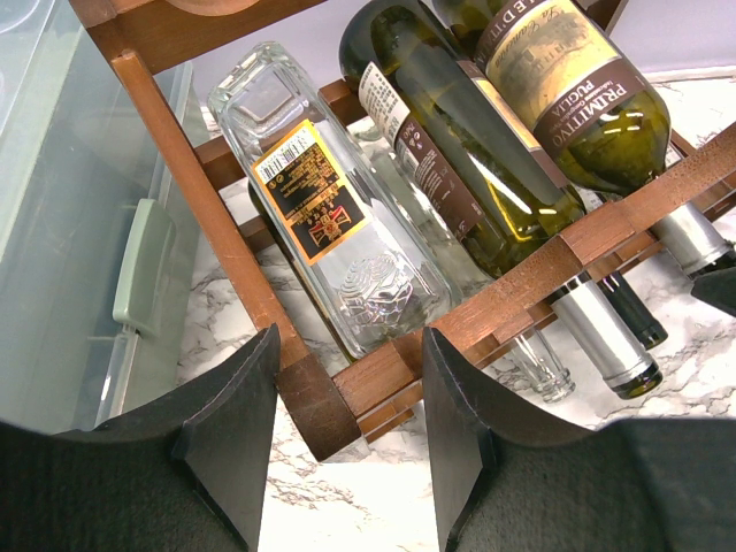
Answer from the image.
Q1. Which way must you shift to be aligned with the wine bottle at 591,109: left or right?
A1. Pretty sure it's right.

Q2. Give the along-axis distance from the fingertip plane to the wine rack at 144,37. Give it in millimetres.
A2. Looks like 147 millimetres.

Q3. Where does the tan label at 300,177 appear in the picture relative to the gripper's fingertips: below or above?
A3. The tan label at 300,177 appears above the gripper's fingertips in the picture.

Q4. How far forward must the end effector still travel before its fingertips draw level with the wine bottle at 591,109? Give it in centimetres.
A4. The wine bottle at 591,109: 17.8 centimetres.

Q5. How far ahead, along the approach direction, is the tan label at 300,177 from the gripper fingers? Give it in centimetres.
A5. About 12.6 centimetres, forward only.

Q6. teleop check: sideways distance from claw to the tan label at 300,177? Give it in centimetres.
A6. Best guess: 3.3 centimetres left.

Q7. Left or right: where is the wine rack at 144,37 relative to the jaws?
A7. Left for the wine rack at 144,37.

